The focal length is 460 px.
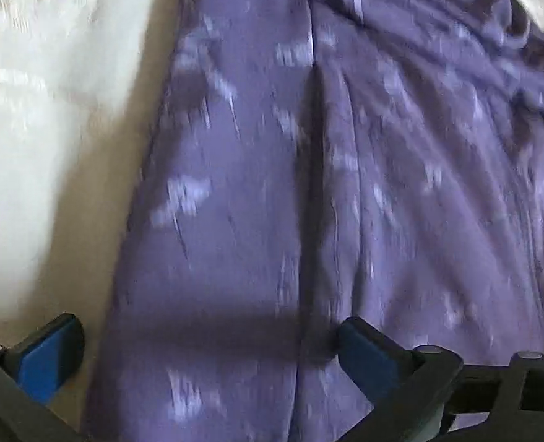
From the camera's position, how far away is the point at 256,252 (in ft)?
0.500

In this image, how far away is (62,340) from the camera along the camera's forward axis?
0.108 meters

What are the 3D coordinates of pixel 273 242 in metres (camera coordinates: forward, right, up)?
(0.157, 0.000, -0.008)

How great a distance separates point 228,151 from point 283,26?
0.093 metres

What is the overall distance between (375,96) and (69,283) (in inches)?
6.47

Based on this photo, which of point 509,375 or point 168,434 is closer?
point 509,375

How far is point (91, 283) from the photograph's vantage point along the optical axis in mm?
131

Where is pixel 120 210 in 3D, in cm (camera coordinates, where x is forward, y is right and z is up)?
(14.6, -5.0, 0.3)

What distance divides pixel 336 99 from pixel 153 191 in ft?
0.325

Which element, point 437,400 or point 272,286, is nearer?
point 437,400

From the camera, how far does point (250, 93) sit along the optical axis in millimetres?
183

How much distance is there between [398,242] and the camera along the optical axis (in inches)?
7.10

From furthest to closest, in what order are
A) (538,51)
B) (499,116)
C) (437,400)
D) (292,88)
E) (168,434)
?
(538,51)
(499,116)
(292,88)
(168,434)
(437,400)

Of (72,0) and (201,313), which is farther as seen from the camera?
(72,0)

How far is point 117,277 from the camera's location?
130mm

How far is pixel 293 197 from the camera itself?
170 millimetres

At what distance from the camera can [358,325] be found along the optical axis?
0.437 feet

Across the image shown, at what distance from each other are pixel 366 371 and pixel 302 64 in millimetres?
146

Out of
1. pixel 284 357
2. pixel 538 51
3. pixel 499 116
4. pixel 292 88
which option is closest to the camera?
pixel 284 357

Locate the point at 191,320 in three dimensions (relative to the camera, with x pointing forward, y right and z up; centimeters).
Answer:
(13.2, -2.4, -3.0)

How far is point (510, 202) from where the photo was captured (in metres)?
0.238

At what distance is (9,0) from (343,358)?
0.194m

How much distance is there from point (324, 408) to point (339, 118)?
118 millimetres
